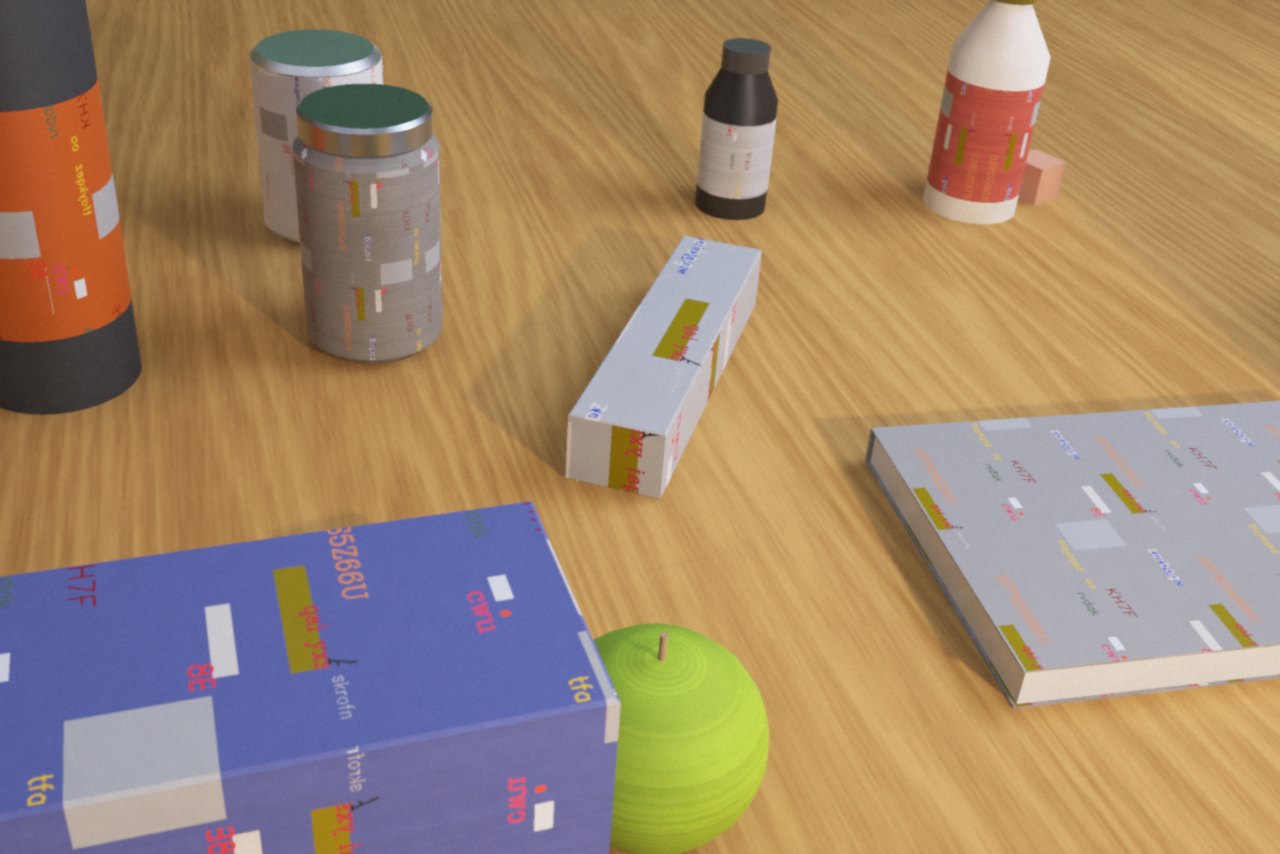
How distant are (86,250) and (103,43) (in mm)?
544

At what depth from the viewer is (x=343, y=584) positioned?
10.47 inches

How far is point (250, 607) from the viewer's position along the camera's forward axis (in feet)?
0.849

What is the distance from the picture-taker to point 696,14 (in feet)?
4.144

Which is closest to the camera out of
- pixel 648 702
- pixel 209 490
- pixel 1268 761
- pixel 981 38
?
pixel 648 702

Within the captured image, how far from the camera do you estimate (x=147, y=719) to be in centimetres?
23.4

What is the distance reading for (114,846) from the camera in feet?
0.740

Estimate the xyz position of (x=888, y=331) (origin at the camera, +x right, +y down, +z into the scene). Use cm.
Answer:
(14.0, -5.4, 78.4)

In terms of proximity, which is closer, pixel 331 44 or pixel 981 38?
pixel 331 44

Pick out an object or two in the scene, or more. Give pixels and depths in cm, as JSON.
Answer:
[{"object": "box", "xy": [663, 369], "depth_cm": 66.3}, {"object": "cube", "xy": [1041, 178], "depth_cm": 93.6}]

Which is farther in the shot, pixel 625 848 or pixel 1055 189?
pixel 1055 189

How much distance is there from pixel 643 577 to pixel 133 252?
0.401 m

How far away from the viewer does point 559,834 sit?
25.9 centimetres

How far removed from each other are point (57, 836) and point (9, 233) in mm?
455

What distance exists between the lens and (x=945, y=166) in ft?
2.977

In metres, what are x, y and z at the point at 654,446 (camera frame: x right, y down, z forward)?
(0.006, 0.009, 0.621)

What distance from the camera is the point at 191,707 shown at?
0.237 metres

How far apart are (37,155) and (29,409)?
129mm
